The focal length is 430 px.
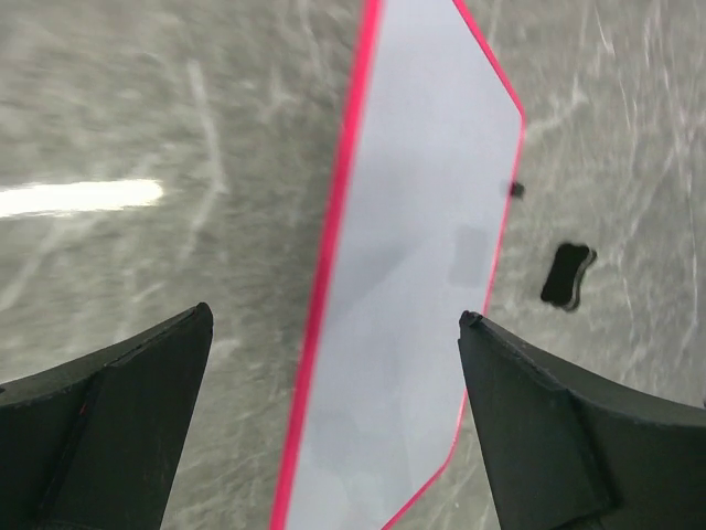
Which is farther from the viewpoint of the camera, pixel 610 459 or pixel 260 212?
pixel 260 212

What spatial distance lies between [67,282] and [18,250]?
0.124 ft

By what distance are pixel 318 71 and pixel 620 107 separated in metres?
0.357

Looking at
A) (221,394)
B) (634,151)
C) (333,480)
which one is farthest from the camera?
(634,151)

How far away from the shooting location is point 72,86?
302 millimetres

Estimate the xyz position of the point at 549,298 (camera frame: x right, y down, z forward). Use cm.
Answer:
(21.7, 3.4, 47.1)

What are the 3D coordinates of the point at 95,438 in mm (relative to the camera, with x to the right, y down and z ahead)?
(-50, 34, 84)

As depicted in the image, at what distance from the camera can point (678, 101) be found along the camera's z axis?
0.517 meters

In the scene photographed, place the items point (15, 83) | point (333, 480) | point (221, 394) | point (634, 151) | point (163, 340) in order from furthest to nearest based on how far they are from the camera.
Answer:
point (634, 151) → point (221, 394) → point (15, 83) → point (333, 480) → point (163, 340)

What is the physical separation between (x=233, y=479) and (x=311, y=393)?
0.245m

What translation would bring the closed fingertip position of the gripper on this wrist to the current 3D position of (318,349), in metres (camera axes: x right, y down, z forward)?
(-0.009, 0.019, 0.046)

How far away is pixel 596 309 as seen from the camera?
515mm

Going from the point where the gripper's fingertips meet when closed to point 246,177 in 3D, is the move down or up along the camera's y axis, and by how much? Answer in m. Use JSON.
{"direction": "up", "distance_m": 0.092}

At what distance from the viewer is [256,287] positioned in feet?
1.206

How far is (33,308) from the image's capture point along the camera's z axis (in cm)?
31.2

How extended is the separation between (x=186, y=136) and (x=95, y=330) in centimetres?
16.5

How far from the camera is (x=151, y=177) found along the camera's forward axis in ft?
1.076

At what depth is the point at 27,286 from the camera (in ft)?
1.013

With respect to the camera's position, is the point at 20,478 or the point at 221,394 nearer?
the point at 20,478

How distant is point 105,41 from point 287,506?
0.327m

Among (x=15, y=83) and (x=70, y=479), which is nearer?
(x=70, y=479)

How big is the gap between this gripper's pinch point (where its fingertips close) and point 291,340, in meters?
0.245

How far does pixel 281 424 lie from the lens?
39.3 centimetres

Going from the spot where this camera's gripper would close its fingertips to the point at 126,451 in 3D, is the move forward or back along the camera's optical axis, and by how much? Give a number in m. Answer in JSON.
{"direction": "back", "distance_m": 0.054}

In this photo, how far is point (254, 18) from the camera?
33.8cm

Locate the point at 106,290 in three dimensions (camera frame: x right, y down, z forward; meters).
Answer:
(-0.187, 0.018, 0.328)

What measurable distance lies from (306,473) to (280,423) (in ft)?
0.644
